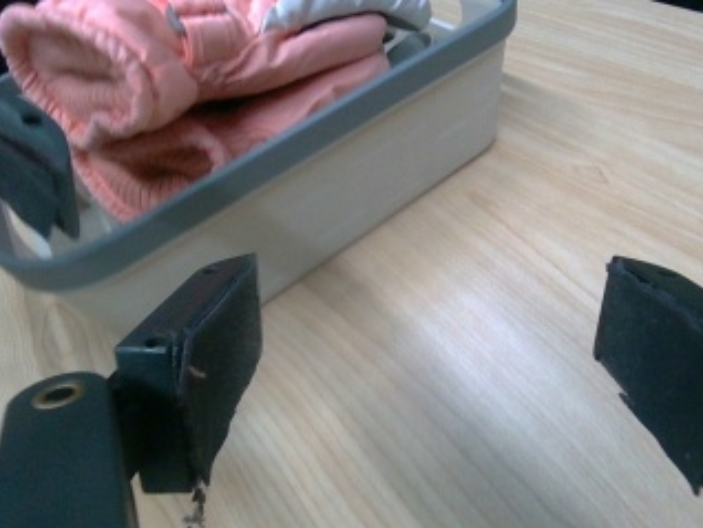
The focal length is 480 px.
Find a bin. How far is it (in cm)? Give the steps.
Pixel: (357, 166)
Endpoints: (24, 282), (498, 97)
Size in the image = √((498 - 24)² + (282 - 97)²) = 509 px
True size ≈ 23.8 cm
Distance = focal length · true size / size in the image = 480 · 23.8 / 509 = 22.4 cm
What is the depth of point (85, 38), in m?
0.171
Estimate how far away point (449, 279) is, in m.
0.243
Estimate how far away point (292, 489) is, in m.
0.192
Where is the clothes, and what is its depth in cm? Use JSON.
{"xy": [189, 76], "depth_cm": 19.0}
